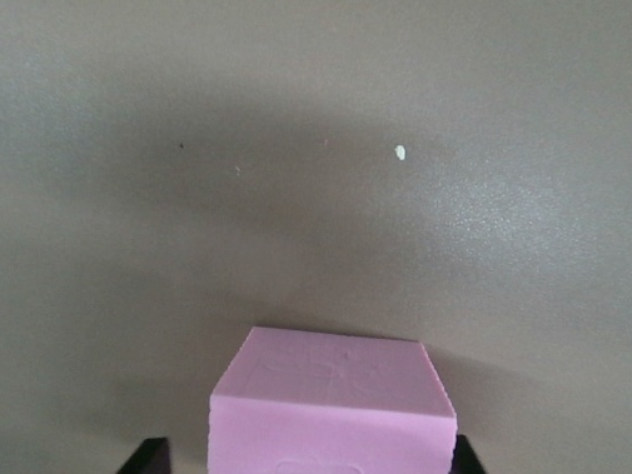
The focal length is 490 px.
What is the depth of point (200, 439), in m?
0.18
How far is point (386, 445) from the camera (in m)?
0.12
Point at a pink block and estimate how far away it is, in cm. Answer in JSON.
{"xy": [333, 428], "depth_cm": 12.1}
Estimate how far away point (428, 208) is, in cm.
16.5
